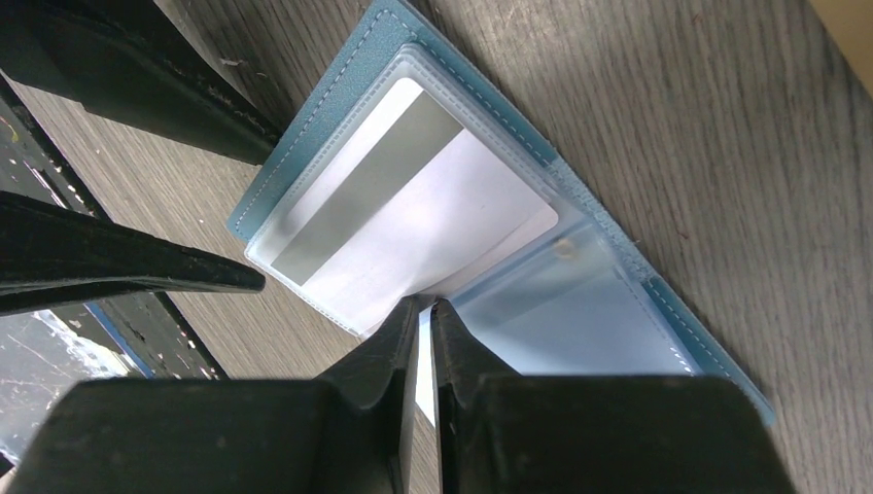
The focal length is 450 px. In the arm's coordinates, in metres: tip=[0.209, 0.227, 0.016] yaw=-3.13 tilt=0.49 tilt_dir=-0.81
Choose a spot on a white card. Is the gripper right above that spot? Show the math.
White card: pixel (412, 206)
Going straight down, the gripper lands at: (430, 292)
Error right in the picture ≈ 0.001 m
Error up in the picture ≈ 0.041 m
Picture right, in the arm's axes = (cos(yaw), sin(yaw)) = (cos(-3.13), sin(-3.13)) = (-1.000, -0.012)
Picture up, in the arm's axes = (-sin(yaw), cos(yaw)) = (0.012, -1.000)
Move = error right * picture right + error up * picture up = 0.001 * (-1.000, -0.012) + 0.041 * (0.012, -1.000) = (-0.001, -0.041) m
New position = tip + move = (0.209, 0.227) + (-0.001, -0.041) = (0.208, 0.186) m
Distance to move = sqrt((-0.001)^2 + (-0.041)^2) = 0.041 m
Lined up (within 0.02 m)? 0.041 >= 0.02, so no
